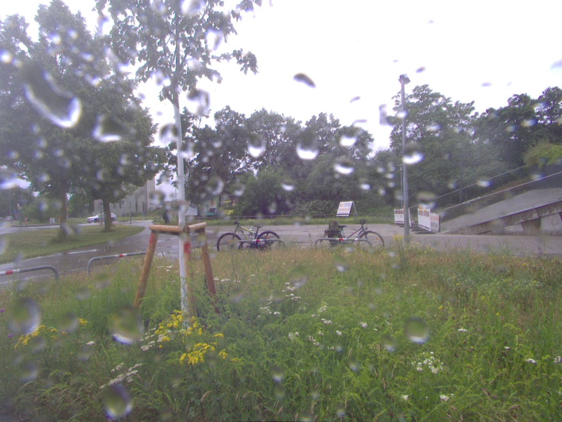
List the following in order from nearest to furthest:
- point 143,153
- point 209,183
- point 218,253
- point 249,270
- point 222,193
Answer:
point 249,270
point 218,253
point 143,153
point 209,183
point 222,193

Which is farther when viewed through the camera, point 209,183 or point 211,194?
point 211,194

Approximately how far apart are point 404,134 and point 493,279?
442cm

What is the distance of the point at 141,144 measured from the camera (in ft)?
82.0

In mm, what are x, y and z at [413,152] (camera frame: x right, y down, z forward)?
(16378, -6895, 43057)

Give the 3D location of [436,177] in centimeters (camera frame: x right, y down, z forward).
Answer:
(1669, -344, 3747)

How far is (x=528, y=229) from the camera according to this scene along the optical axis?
13.7 m

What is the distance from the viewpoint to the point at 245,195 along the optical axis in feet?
139

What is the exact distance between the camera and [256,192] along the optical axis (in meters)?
42.6

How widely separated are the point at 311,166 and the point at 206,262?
44.7m

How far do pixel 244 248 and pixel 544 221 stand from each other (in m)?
11.7

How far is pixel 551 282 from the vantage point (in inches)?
201

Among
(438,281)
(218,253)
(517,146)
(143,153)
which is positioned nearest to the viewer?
(438,281)

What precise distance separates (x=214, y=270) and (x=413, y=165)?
124 feet

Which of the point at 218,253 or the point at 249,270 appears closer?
the point at 249,270

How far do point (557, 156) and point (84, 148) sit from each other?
72.4 ft

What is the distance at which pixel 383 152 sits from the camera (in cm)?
4442

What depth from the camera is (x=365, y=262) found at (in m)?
6.75

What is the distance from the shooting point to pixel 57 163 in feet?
54.9

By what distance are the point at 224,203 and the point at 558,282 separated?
128 feet

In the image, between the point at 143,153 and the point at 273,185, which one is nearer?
the point at 143,153

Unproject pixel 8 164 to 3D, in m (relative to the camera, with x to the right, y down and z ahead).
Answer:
(-13.03, -2.13, 16.21)

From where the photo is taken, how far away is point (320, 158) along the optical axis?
152 feet
